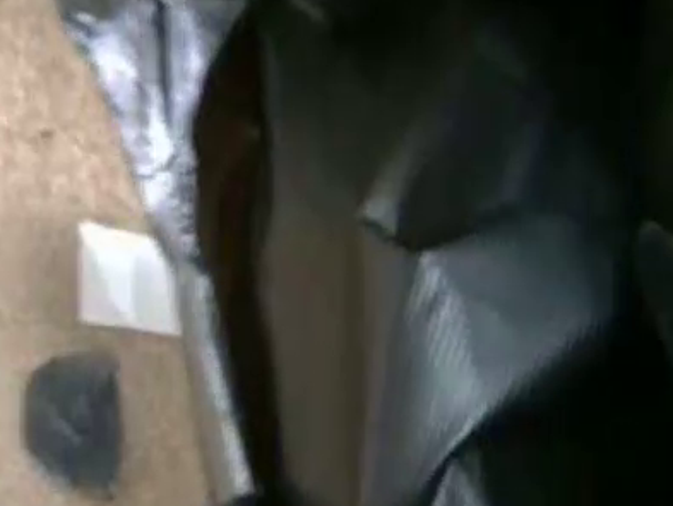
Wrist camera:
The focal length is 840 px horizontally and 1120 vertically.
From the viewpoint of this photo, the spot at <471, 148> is 13.8 cm away.
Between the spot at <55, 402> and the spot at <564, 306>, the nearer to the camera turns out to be the spot at <564, 306>.
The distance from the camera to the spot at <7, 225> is 43.5 cm.
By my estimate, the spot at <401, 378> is 12.9 cm from the camera.
